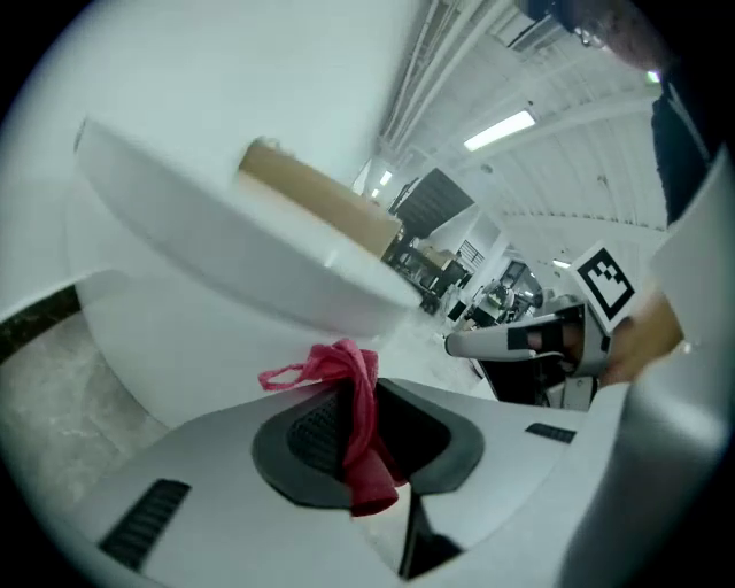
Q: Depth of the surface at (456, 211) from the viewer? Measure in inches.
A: The depth is 136.1in.
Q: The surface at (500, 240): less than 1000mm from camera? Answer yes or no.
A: no
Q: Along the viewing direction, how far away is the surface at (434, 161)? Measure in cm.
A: It's roughly 259.3cm from the lens.
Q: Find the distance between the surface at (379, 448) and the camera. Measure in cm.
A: 9.6cm.
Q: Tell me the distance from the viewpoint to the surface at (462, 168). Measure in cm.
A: Roughly 237.3cm.
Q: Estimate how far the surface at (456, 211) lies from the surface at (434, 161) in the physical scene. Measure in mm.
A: Roughly 1314mm in a straight line.
